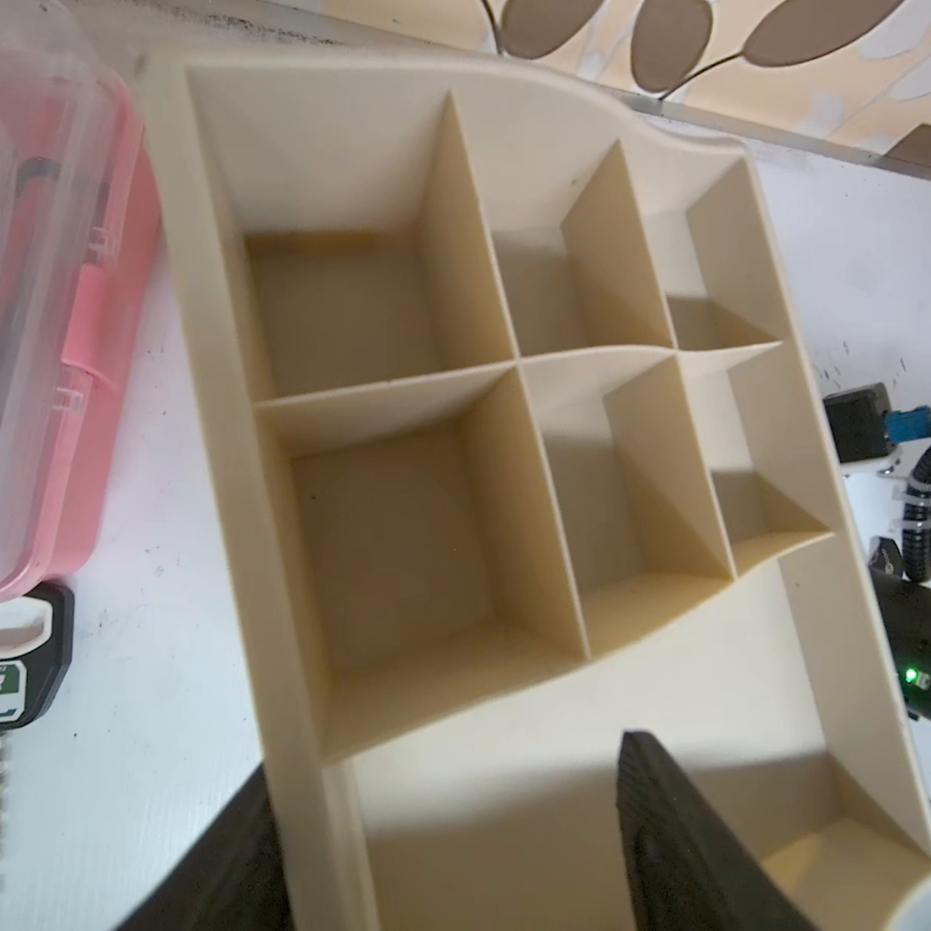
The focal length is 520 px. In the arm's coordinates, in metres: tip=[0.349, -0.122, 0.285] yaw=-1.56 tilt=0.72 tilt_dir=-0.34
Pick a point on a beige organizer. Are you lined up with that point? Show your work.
Beige organizer: at (533, 506)
Going straight down, the gripper lands at: (356, 626)
Offset right in the picture ≈ 0.013 m
Offset up in the picture ≈ 0.044 m
Picture right, in the arm's axes = (cos(yaw), sin(yaw)) = (cos(-1.56), sin(-1.56)) = (0.011, -1.000)
Picture up, in the arm's axes = (-sin(yaw), cos(yaw)) = (1.000, 0.011)
Move = offset right * picture right + offset up * picture up = 0.013 * (0.011, -1.000) + 0.044 * (1.000, 0.011) = (0.044, -0.013) m
Target = tip + move = (0.349, -0.122) + (0.044, -0.013) = (0.393, -0.135) m
Length of the move = sqrt(0.044^2 + (-0.013)^2) = 0.046 m
Lined up (within 0.02 m)? 0.046 >= 0.02, so no
